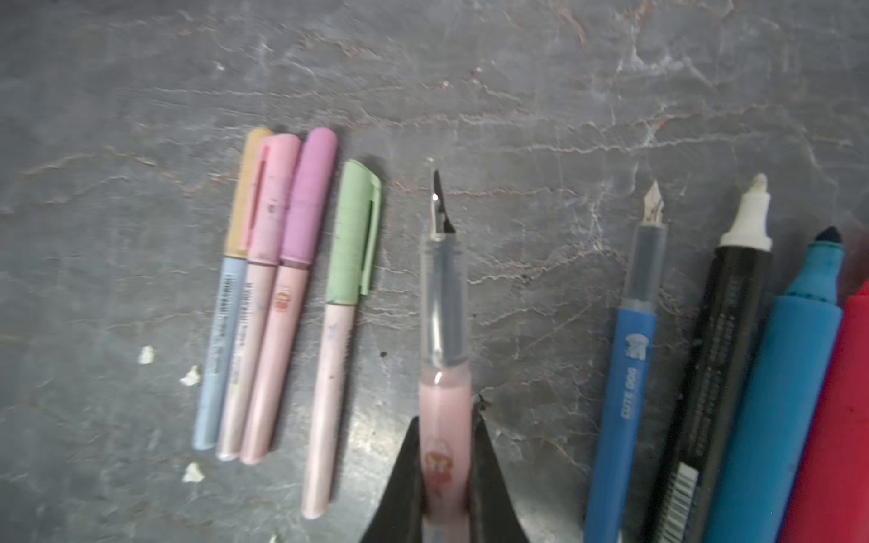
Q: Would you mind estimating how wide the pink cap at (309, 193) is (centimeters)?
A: Somewhere near 1.6 centimeters.
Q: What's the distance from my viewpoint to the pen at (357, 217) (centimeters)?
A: Around 13.3 centimeters.
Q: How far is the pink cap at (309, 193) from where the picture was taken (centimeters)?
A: I'd estimate 13.8 centimeters.
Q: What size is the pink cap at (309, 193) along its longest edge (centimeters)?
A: 5.9 centimeters end to end.
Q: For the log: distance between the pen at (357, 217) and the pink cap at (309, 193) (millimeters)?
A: Somewhere around 26 millimeters.
